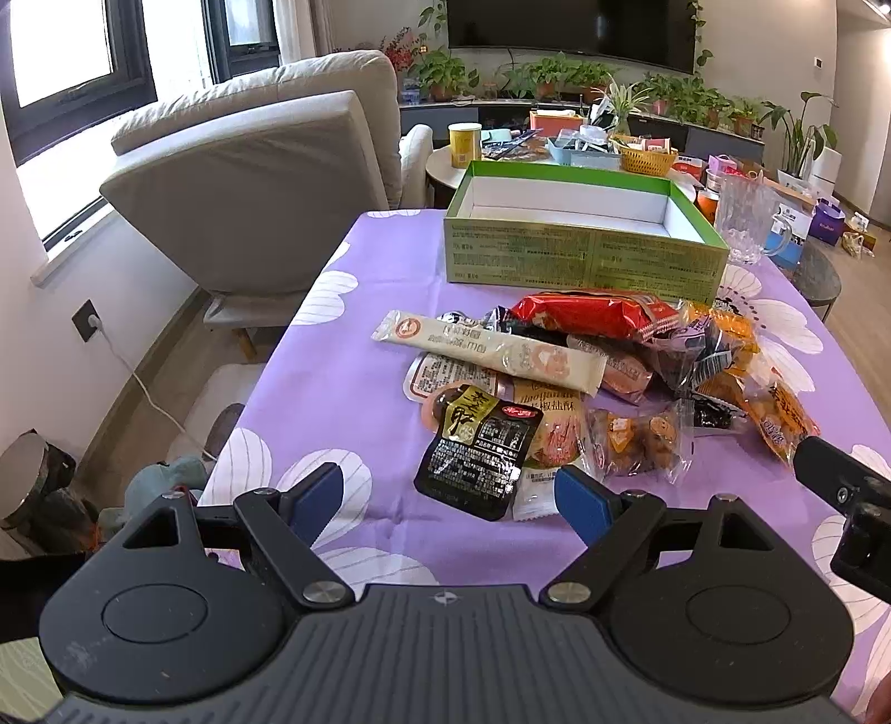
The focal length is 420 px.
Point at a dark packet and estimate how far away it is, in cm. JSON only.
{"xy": [471, 463], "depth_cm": 23.4}
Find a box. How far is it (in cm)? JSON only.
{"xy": [521, 224], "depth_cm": 34.6}
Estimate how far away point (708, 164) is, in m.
2.015
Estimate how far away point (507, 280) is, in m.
0.389
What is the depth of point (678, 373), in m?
0.245
